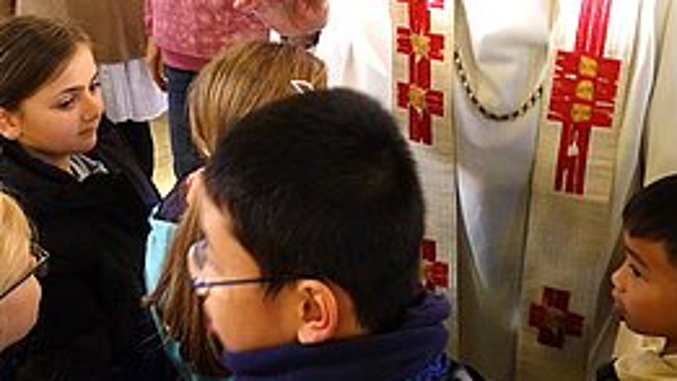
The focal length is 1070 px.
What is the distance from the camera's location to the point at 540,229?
212 centimetres

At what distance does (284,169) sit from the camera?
0.99 metres

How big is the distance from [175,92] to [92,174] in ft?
3.31

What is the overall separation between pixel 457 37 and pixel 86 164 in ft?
2.40

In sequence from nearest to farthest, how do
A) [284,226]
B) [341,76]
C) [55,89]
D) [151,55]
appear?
[284,226], [55,89], [341,76], [151,55]

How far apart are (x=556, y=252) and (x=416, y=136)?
1.14ft

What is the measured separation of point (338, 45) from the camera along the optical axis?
86.3 inches

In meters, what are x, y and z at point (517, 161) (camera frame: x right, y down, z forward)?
(0.34, -0.06, 2.09)

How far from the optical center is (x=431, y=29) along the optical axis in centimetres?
204

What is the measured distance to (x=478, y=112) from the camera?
2.06 m

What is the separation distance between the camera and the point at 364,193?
99 cm

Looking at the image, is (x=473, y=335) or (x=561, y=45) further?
(x=473, y=335)

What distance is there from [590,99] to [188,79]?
1.17 m

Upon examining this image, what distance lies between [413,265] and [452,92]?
42.3 inches

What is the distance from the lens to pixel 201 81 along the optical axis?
1.73m

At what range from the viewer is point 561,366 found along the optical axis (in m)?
2.19

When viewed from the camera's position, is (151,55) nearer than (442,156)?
No

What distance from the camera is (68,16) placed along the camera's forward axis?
2.90 meters

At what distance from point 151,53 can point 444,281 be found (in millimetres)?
1178

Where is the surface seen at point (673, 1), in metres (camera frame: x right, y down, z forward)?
(0.58, -0.33, 1.87)

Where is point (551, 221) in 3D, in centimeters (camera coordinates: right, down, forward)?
(40, 6, 210)

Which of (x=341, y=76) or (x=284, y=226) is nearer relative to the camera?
(x=284, y=226)

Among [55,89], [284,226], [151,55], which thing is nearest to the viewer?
[284,226]
